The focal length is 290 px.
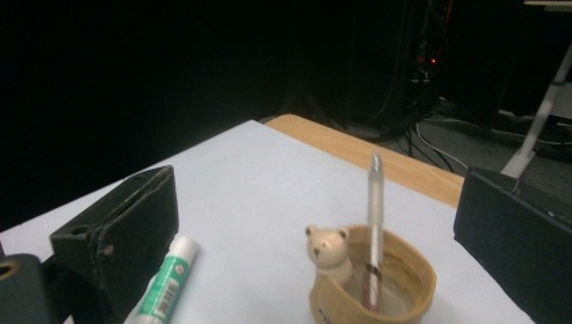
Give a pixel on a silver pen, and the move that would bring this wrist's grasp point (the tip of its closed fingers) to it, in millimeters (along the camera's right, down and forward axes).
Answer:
[374, 223], offset (54, 37, 96)

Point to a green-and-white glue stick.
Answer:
[166, 280]

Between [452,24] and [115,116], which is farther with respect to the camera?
[452,24]

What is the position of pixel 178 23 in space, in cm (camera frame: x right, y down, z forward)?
(-34.0, -43.9, 92.8)

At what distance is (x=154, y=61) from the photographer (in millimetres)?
894

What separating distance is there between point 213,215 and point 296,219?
0.101 metres

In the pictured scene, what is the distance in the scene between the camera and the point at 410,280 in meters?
0.215

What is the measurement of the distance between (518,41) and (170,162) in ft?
4.924

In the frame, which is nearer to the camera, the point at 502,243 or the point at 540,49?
the point at 502,243

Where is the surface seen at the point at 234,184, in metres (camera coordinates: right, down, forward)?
(-0.072, 0.031, 0.409)

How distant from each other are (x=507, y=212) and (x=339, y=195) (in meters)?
0.308

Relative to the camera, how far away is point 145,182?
0.249 feet

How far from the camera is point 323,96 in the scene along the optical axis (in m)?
1.584

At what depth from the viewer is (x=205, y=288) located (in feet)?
0.913

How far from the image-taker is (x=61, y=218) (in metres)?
0.371

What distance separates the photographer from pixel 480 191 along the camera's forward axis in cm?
7.7

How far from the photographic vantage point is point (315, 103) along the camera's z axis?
159.0 cm

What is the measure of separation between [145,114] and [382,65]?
3.411ft

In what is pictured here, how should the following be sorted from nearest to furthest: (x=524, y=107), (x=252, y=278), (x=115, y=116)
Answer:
(x=252, y=278), (x=115, y=116), (x=524, y=107)
